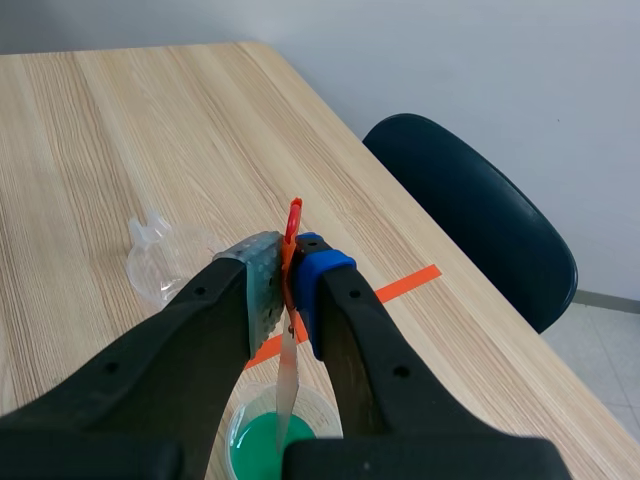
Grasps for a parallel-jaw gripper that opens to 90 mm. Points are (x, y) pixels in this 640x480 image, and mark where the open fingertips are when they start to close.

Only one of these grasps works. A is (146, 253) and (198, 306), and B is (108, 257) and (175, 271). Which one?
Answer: B

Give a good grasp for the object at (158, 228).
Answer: [[121, 234], [169, 257]]

